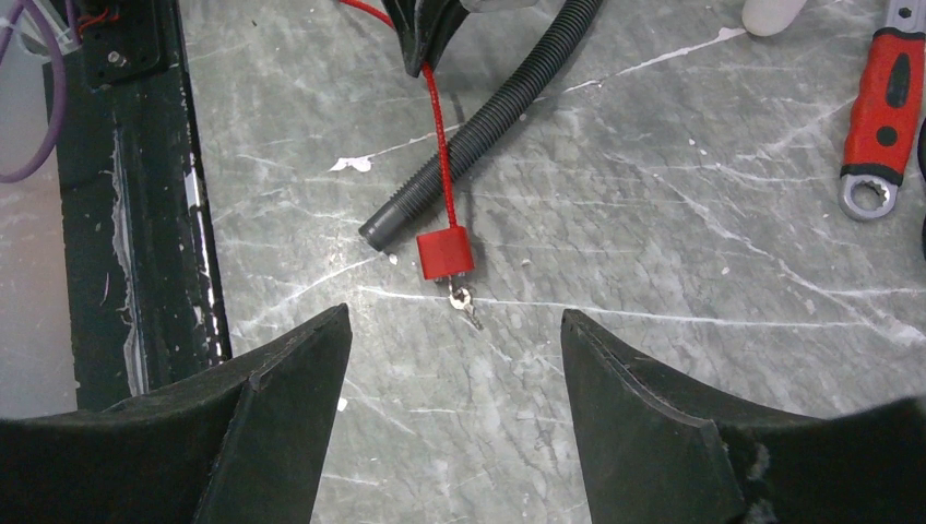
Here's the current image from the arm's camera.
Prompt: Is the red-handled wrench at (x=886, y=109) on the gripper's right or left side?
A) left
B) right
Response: B) right

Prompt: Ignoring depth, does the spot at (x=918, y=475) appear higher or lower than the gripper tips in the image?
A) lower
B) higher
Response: A) lower

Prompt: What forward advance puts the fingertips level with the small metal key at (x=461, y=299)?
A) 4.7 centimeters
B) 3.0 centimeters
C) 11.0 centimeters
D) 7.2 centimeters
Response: C) 11.0 centimeters

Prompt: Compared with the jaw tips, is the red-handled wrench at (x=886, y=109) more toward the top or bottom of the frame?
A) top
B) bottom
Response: A) top

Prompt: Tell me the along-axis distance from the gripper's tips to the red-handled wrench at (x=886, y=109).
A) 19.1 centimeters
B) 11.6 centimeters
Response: A) 19.1 centimeters

